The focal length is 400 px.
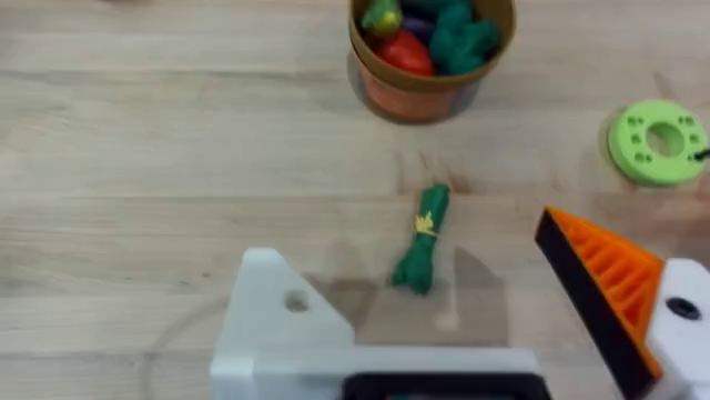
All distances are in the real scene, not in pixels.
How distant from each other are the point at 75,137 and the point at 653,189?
1.883ft

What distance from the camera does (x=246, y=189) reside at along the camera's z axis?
0.39m

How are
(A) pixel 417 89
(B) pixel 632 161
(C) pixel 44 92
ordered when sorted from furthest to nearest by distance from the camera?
(C) pixel 44 92 → (B) pixel 632 161 → (A) pixel 417 89

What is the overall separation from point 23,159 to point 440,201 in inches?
15.86

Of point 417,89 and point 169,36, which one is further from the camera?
point 169,36

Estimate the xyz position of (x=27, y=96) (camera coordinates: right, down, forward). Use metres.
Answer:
(-0.332, -0.110, 0.413)

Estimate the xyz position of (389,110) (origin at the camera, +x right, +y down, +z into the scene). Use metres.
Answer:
(0.037, -0.089, 0.387)

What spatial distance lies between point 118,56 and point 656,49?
1.912 ft

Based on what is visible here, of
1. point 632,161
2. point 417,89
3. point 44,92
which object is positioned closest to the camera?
point 417,89

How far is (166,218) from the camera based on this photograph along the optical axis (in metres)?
0.38

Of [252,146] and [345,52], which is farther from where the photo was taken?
[345,52]

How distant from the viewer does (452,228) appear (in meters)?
0.38

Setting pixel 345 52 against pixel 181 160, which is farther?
pixel 345 52

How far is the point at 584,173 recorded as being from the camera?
400 mm

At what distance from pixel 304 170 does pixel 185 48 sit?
19.2 cm

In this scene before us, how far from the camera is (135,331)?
352mm

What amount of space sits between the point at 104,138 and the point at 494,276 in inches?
15.74

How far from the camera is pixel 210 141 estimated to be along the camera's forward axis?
40.2 centimetres

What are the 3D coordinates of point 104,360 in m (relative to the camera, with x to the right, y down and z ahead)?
(-0.211, 0.133, 0.345)

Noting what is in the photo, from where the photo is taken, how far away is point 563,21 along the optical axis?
0.45 m

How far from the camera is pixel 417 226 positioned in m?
0.36

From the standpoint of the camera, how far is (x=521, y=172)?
15.73 inches

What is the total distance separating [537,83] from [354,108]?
197 mm
